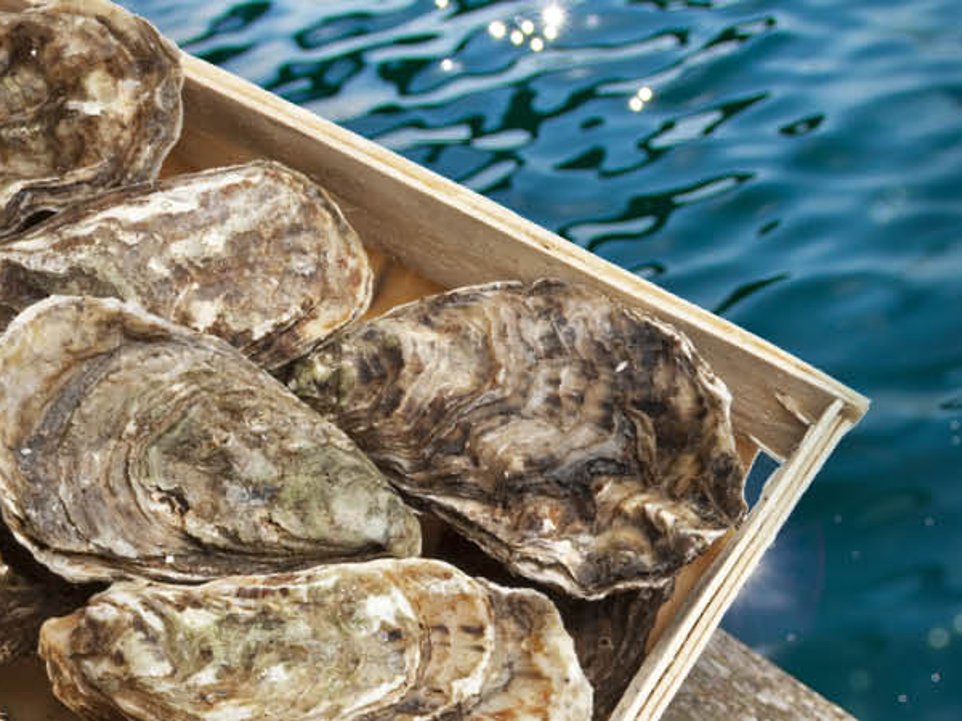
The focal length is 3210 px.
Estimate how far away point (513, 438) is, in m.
0.743
